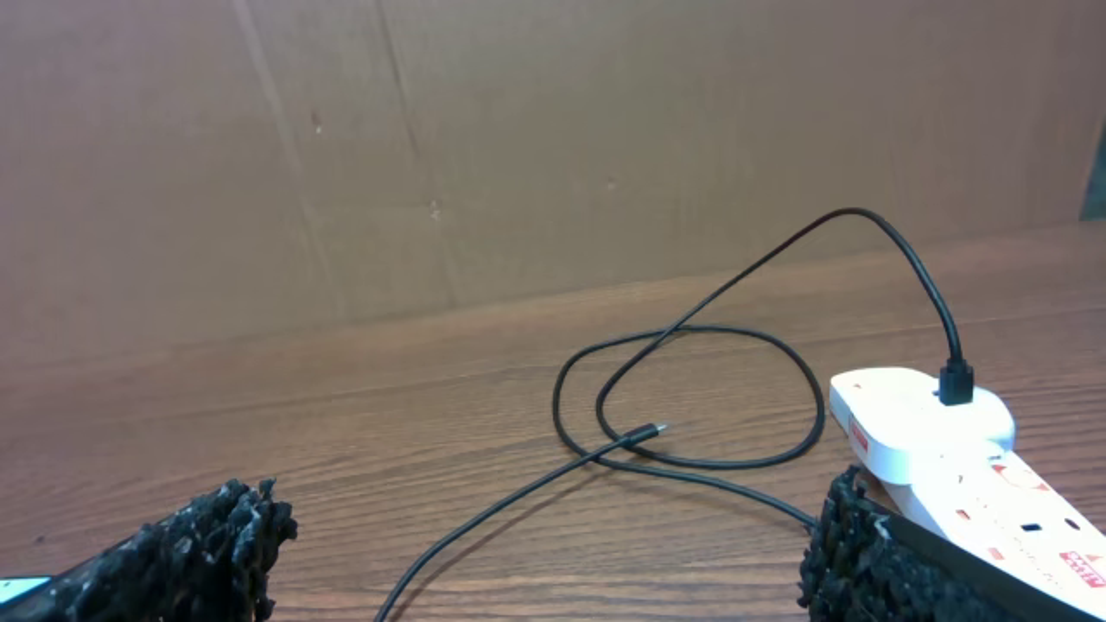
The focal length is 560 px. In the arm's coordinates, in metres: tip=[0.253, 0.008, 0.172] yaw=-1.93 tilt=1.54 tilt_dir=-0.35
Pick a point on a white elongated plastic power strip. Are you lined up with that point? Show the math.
White elongated plastic power strip: at (935, 448)
Going straight down, the gripper lands: below the image
Offset right in the image ≈ 0.163 m
Offset up in the image ≈ 0.140 m
Image right, in the arm's axes = (cos(yaw), sin(yaw)) = (cos(-1.93), sin(-1.93)) = (-0.352, -0.936)
Image up, in the arm's axes = (-sin(yaw), cos(yaw)) = (0.936, -0.352)
Move = offset right · image right + offset up · image up = 0.163 · (-0.352, -0.936) + 0.140 · (0.936, -0.352) = (0.074, -0.202) m
Target = tip + move = (0.253, 0.008) + (0.074, -0.202) = (0.327, -0.194) m
Distance to move = √(0.074² + (-0.202)²) = 0.215 m
Lined up (within 0.02 m)? 0.215 ≥ 0.02, so no
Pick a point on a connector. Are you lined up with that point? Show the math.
Connector: at (958, 374)
Going straight down, the gripper lands: below the image
Offset right in the image ≈ 0.182 m
Offset up in the image ≈ 0.160 m
Image right, in the arm's axes = (cos(yaw), sin(yaw)) = (cos(-1.93), sin(-1.93)) = (-0.352, -0.936)
Image up, in the arm's axes = (-sin(yaw), cos(yaw)) = (0.936, -0.352)
Move = offset right · image right + offset up · image up = 0.182 · (-0.352, -0.936) + 0.160 · (0.936, -0.352) = (0.086, -0.227) m
Target = tip + move = (0.253, 0.008) + (0.086, -0.227) = (0.339, -0.219) m
Distance to move = √(0.086² + (-0.227)²) = 0.243 m
Lined up (within 0.02 m)? 0.243 ≥ 0.02, so no
